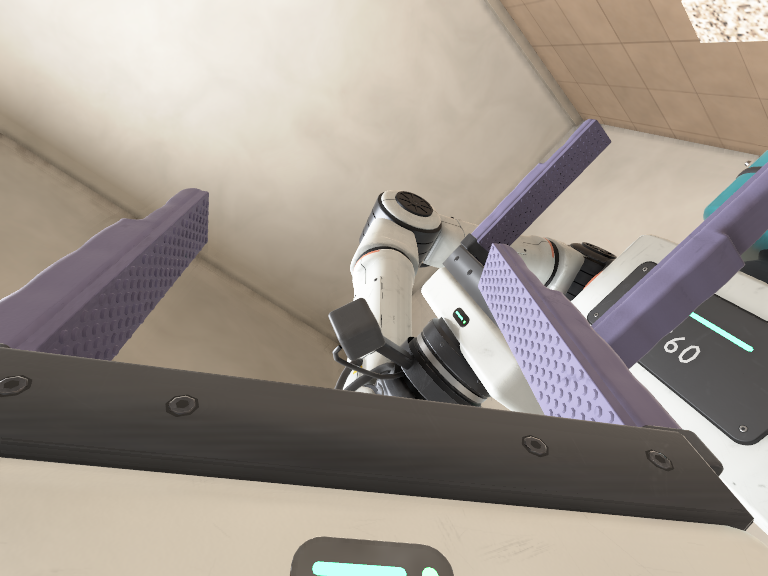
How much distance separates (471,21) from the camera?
2766mm

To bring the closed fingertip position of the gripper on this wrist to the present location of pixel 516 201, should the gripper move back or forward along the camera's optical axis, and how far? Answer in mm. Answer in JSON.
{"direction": "forward", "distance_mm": 128}

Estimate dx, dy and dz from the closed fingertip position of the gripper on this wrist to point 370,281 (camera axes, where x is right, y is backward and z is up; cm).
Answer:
(0.2, -22.3, -1.5)

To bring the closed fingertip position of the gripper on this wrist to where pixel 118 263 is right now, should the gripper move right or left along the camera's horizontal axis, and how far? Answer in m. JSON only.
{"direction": "left", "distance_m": 0.059}

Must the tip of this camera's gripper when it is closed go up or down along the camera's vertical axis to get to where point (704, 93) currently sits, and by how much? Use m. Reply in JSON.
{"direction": "up", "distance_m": 0.856}

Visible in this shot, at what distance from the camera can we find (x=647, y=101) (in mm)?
2401

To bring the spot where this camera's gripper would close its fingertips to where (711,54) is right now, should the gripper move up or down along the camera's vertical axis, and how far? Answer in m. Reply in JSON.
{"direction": "up", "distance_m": 0.918}

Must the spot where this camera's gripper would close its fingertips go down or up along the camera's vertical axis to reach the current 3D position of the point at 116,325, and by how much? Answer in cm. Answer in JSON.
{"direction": "down", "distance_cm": 3.2}

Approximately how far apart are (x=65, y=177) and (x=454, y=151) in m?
2.42

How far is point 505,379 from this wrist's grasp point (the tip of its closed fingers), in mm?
110

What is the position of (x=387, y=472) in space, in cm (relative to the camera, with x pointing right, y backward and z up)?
(0.1, -6.6, -2.7)

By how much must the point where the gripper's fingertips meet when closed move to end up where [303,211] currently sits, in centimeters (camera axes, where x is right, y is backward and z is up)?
(-53.7, -284.7, 50.3)

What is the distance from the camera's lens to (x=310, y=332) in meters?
3.40

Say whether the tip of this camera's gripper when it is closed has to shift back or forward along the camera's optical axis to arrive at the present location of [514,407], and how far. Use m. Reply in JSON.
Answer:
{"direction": "forward", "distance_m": 0.038}

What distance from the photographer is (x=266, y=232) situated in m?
3.06

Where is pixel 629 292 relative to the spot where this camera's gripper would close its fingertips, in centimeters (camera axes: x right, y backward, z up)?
(13.8, -1.7, -2.4)

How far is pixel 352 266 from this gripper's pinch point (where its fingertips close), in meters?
0.28

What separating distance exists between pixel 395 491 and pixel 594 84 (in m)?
3.16

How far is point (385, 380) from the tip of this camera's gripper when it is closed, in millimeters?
125

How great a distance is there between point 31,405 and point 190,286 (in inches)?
110.47
